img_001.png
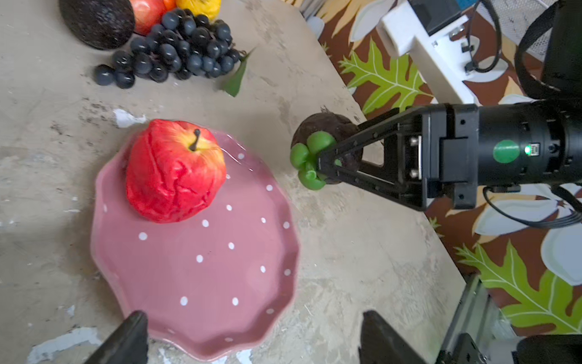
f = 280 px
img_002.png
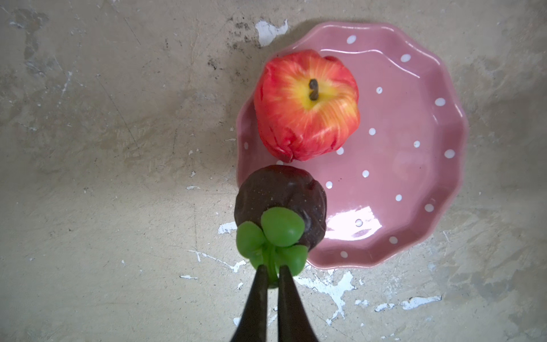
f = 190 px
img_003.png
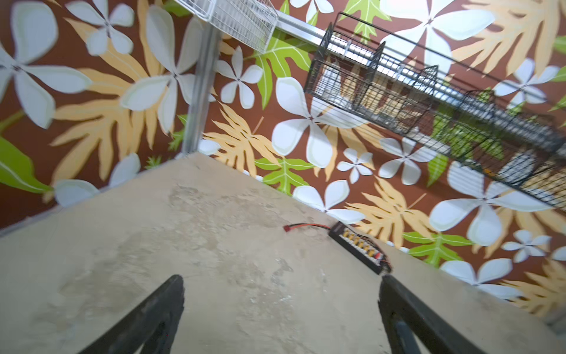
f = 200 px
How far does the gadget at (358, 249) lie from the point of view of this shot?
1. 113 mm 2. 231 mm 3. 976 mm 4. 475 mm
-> 4
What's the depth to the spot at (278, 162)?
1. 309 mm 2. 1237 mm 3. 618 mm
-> 3
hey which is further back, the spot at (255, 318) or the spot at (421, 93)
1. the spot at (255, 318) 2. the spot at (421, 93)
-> 2
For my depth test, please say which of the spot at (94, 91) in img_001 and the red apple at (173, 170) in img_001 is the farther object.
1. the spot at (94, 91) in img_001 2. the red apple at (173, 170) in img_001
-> 1
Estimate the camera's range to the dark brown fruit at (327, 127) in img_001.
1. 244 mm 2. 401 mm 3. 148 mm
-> 1
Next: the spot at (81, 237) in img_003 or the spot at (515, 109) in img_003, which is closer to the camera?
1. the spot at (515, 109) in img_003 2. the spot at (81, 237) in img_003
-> 2
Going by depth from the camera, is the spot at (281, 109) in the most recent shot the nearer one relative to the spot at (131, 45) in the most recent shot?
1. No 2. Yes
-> 1
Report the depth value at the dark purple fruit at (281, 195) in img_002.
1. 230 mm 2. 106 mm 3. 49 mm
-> 2
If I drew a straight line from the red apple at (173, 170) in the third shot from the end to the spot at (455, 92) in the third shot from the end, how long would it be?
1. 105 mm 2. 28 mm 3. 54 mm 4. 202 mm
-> 4
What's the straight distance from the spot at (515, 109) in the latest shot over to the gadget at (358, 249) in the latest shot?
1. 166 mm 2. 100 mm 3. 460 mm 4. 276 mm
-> 3
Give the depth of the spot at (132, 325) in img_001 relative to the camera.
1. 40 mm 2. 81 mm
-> 2
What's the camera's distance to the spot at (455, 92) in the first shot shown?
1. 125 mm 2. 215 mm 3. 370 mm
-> 2
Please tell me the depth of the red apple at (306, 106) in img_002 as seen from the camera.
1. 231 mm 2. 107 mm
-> 2
